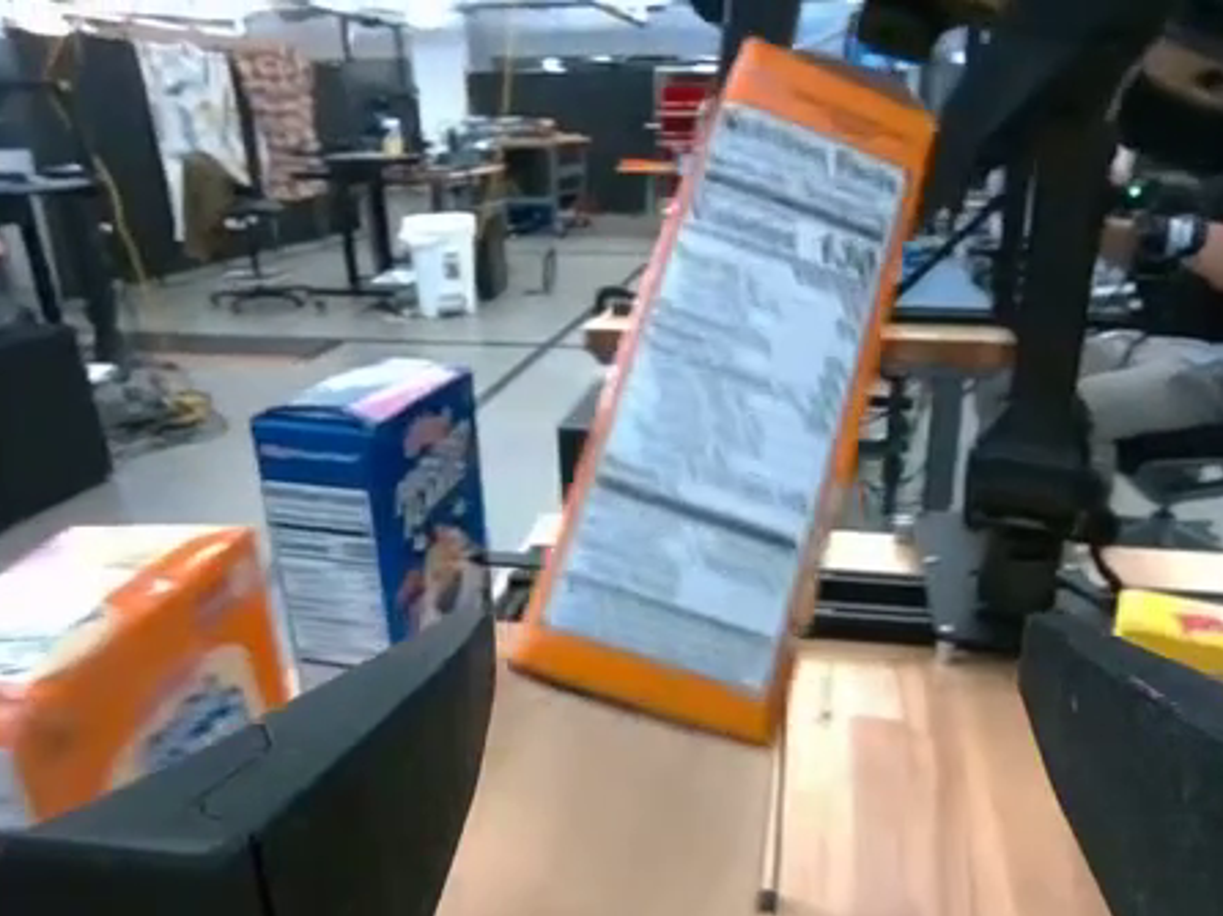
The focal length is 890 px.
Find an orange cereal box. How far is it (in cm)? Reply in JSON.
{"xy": [678, 574], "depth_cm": 13.7}
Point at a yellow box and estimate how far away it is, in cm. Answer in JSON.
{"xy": [1221, 640], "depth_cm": 42.3}
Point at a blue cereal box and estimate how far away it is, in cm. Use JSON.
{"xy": [368, 467], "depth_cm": 26.9}
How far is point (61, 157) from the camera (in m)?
3.63
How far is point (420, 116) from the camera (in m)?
5.57
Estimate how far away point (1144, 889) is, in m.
0.08
